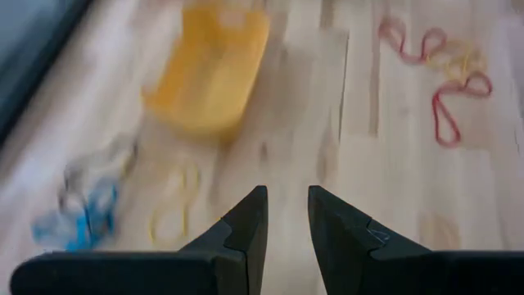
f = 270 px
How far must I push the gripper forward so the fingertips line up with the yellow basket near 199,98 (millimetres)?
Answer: 220 millimetres
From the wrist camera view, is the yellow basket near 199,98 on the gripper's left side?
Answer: Yes
